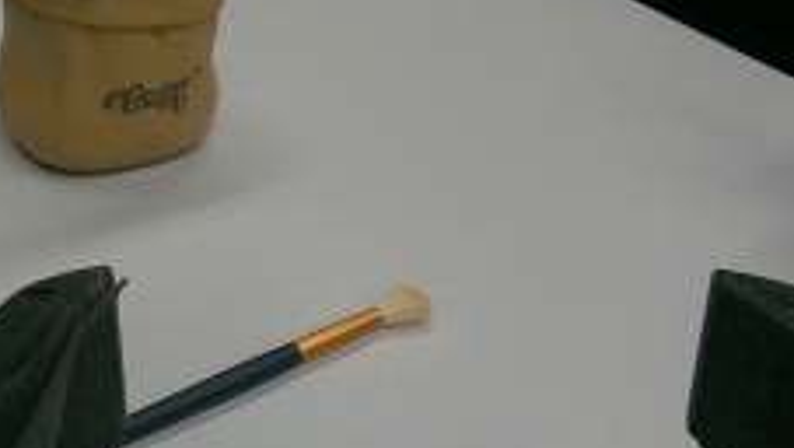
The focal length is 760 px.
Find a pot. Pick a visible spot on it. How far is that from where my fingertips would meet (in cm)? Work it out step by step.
Where the fingertips would meet: pixel (397, 327), depth ~ 11.4 cm
Pot: pixel (110, 22), depth ~ 25.4 cm
Ahead = object depth - fingertip depth = 25.4 - 11.4 = 14.0 cm
Right of the fingertips ~ -8.4 cm
Down from the fingertips ~ -9.3 cm
Distance = sqrt(ahead**2 + right**2 + down**2) = sqrt(14.0**2 + (-8.4)**2 + (-9.3)**2) = 18.8 cm
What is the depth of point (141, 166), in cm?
30.0
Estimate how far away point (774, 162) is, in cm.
42.7
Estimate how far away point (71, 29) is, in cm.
25.2
